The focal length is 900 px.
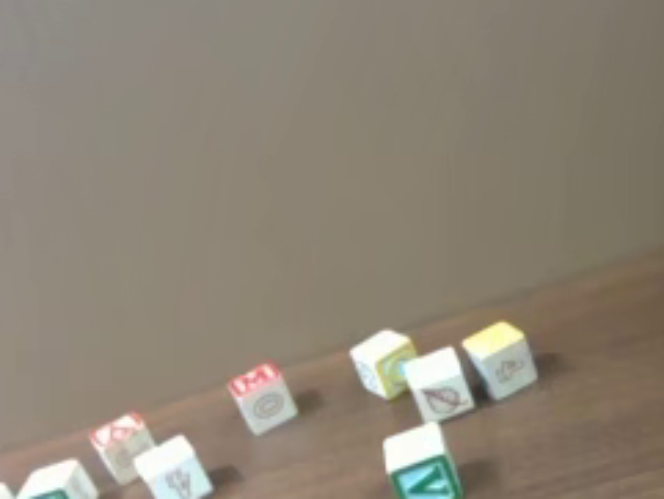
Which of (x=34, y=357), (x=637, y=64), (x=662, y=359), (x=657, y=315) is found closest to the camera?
(x=662, y=359)

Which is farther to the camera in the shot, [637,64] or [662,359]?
[637,64]

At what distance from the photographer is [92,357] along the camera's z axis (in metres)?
0.682

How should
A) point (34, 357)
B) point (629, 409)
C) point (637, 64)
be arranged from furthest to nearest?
point (34, 357) → point (637, 64) → point (629, 409)

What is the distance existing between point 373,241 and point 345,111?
0.092 meters

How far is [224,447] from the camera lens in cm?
58.0

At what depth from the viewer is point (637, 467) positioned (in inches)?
15.75

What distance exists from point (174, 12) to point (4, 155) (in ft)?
0.493

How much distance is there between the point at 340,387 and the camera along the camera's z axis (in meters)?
0.598

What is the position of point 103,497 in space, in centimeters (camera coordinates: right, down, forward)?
(-13.7, 15.3, 57.7)

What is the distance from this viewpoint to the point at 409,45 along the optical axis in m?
0.576

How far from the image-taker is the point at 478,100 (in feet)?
1.916

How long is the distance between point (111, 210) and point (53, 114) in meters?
0.070

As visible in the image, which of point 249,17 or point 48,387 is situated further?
point 48,387

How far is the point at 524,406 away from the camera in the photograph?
1.599 ft

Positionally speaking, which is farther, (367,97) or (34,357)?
(34,357)

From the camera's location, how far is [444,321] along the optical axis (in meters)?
0.630

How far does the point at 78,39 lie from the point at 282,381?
246mm

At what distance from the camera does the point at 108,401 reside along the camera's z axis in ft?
2.283

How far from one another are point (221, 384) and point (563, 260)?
0.263 metres

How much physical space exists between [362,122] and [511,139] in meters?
0.099

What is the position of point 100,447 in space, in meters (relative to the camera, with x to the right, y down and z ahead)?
(-0.140, 0.124, 0.584)

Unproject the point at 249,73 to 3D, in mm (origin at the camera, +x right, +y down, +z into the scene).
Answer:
(-49, -111, 593)
